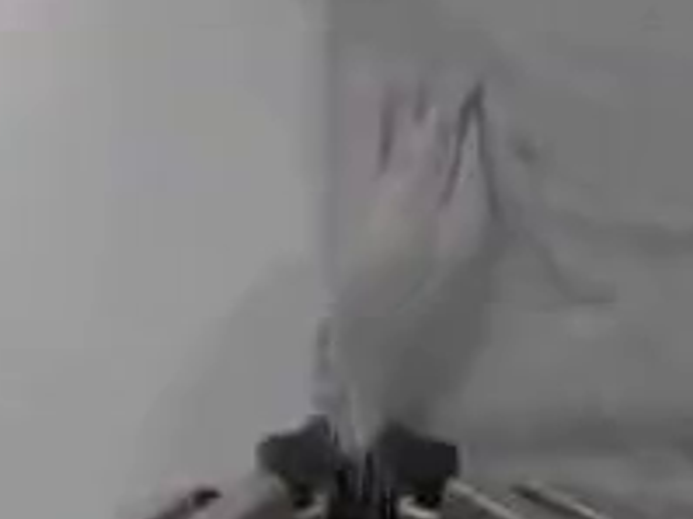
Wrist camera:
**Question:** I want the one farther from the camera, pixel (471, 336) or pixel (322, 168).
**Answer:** Pixel (322, 168)

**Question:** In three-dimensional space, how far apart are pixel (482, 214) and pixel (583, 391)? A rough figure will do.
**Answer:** Approximately 0.06m

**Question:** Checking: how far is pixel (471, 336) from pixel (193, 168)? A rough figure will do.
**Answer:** Approximately 0.09m

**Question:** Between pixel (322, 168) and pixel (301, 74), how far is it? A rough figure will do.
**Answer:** Approximately 0.04m

